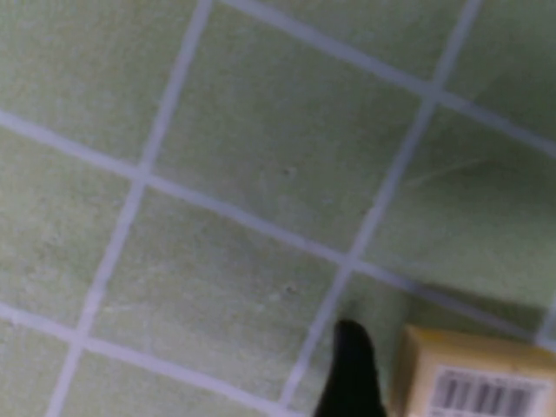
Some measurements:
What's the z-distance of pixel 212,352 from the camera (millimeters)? 137 mm
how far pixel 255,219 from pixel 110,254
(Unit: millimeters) 37 mm
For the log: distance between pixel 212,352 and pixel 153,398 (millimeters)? 20 mm
